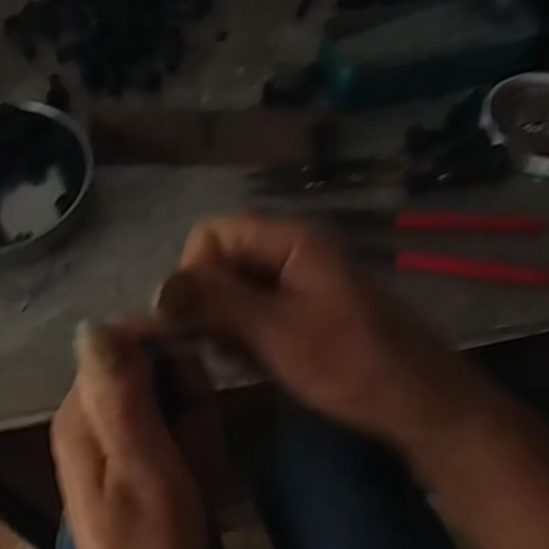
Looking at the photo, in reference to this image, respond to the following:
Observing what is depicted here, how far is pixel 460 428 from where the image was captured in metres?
0.238

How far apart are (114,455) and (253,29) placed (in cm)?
48.2

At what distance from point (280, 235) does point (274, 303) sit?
1.01 inches

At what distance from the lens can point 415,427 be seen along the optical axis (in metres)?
0.234

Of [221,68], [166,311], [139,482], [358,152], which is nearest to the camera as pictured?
[139,482]

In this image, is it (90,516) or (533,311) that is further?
(533,311)

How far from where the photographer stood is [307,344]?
0.226 m

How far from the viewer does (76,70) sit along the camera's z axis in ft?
1.824

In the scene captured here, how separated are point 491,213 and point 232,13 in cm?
29.5

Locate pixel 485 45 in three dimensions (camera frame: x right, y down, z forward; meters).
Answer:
(0.162, -0.175, 0.564)

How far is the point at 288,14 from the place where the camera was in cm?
61.6

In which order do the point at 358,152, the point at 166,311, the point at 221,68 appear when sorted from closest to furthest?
the point at 166,311 < the point at 358,152 < the point at 221,68

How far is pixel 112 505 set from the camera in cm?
20.1

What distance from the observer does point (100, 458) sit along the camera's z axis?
0.671ft

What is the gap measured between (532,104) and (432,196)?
117 millimetres

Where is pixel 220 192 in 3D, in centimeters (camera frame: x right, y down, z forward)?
(-4.2, -5.9, 49.4)

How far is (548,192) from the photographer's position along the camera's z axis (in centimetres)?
49.9

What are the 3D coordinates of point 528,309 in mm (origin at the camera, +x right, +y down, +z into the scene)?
(162, 26, 443)

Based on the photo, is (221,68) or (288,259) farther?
(221,68)

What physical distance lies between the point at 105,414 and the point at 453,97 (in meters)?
0.432

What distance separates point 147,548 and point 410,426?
102 mm

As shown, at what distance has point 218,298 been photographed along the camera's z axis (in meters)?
0.230
